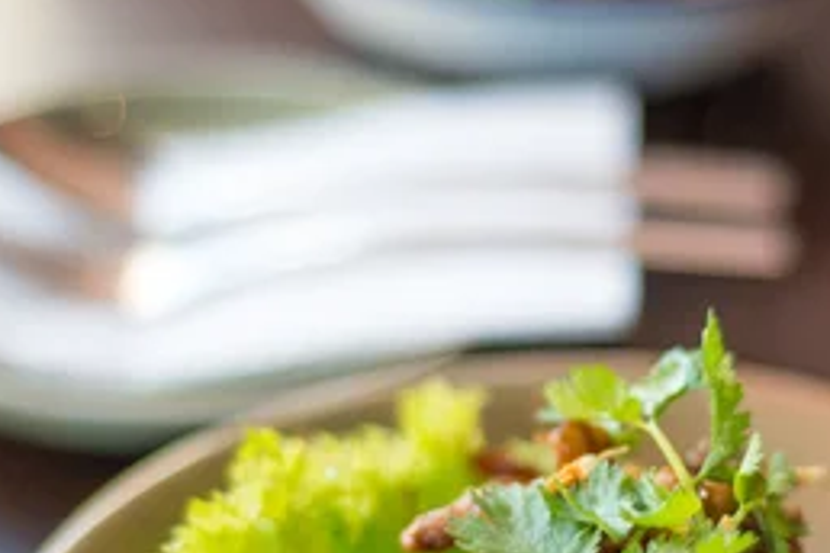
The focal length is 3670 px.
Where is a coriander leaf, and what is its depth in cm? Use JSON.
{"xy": [722, 403], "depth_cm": 63.9}
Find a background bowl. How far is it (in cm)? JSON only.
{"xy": [535, 17], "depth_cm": 95.2}
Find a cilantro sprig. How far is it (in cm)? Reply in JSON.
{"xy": [638, 525], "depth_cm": 61.8}
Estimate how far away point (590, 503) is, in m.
0.623
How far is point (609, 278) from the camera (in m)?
0.852
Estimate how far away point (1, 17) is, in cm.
103.1
